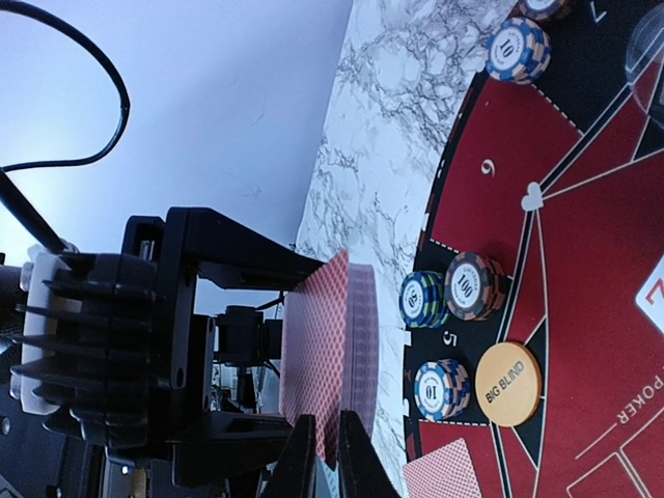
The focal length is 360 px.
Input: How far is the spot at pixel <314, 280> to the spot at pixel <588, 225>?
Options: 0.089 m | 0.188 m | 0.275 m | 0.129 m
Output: 0.129 m
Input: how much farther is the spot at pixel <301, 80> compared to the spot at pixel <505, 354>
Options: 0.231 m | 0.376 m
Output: 0.376 m
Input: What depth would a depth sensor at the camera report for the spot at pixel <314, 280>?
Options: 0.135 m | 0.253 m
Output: 0.135 m
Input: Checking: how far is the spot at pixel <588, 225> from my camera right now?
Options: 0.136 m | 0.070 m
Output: 0.136 m
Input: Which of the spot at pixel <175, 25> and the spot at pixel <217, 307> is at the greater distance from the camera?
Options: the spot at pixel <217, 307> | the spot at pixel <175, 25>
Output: the spot at pixel <217, 307>
